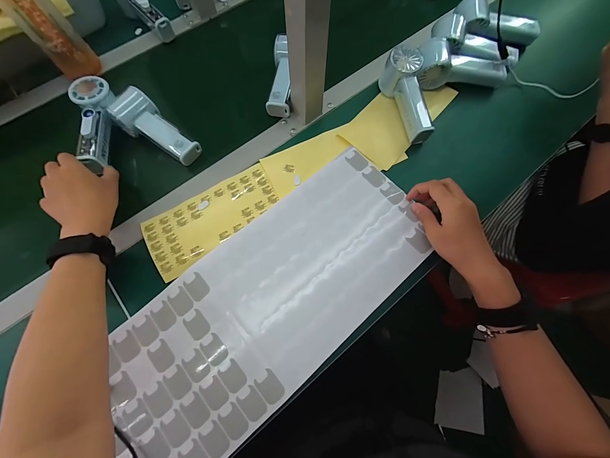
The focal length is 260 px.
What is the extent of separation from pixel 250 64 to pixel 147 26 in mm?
227

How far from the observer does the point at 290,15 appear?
29.9 cm

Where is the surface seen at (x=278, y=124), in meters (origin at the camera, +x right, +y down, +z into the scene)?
(-0.046, -0.178, 0.441)

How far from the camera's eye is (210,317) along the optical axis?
31.8cm

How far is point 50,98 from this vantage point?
45.8 cm

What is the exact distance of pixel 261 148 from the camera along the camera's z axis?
1.430 feet

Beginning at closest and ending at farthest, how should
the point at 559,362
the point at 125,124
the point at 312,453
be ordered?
the point at 559,362
the point at 312,453
the point at 125,124

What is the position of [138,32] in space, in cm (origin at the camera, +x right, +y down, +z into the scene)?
(-33.1, -39.1, 51.2)

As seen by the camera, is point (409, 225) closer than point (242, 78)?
Yes

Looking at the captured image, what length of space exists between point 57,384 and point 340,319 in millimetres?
273

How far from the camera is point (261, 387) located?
0.296m

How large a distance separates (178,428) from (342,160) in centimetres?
40.0

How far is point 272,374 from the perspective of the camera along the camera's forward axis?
0.976ft

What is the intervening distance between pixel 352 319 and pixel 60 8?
2.209ft

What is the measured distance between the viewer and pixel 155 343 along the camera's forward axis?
0.314 metres

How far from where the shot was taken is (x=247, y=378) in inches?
11.74

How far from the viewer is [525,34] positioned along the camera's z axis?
470 mm

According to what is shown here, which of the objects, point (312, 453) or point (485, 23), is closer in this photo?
point (312, 453)

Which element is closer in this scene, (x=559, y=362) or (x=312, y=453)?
(x=559, y=362)

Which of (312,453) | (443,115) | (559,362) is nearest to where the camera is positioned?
(559,362)

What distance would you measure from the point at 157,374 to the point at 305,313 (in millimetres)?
188

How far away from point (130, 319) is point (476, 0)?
2.546ft

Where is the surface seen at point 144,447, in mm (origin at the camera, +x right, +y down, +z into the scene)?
(-174, 237, 279)
